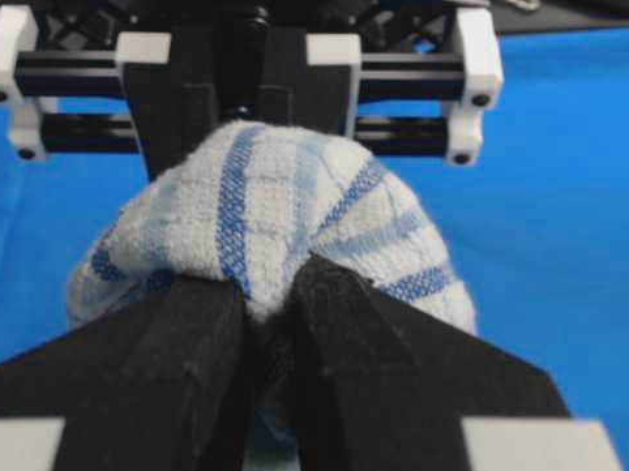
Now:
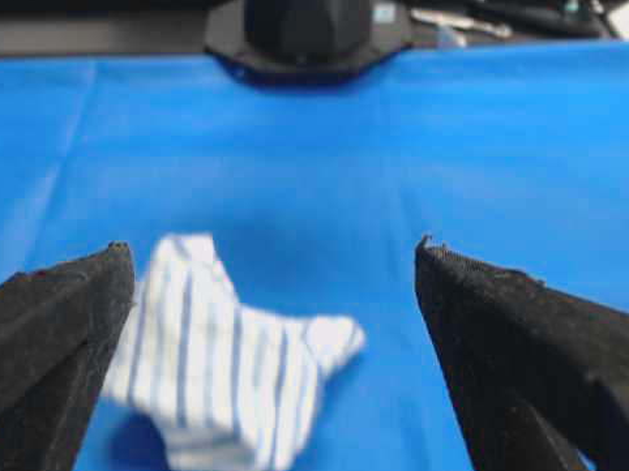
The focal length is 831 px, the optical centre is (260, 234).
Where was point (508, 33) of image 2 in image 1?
[534, 4]
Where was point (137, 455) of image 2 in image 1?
out of view
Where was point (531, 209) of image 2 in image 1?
[575, 283]
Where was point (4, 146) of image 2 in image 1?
out of view
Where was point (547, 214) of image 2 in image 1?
[594, 292]
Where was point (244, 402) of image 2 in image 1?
out of view
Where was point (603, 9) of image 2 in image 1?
out of view
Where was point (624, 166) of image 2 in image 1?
out of view
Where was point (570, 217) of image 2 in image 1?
[623, 295]
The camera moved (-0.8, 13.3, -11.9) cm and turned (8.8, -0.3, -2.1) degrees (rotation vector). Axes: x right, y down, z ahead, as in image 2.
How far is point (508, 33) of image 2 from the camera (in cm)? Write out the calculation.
Same point in image 1: (534, 4)
Lens distortion: small
Without the rotation = (534, 4) rotated by (-8.8, 0.3, 2.1) degrees = (537, 146)
Shift in y = 146 − 33 = 113 px
Pixels from centre = 146 − 234 = -88 px
Depth = (focal length × move down − pixels from centre × move ahead) / shift = (831 × 13.3 − (-88) × (-11.9)) / 113 = (11052.3 − 1047.2) / 113 = 10005.1 / 113 = 88.5 cm
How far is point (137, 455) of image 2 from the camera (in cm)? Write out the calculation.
Same point in image 1: out of view, so can't triangulate
Depth ≈ 44.3 cm
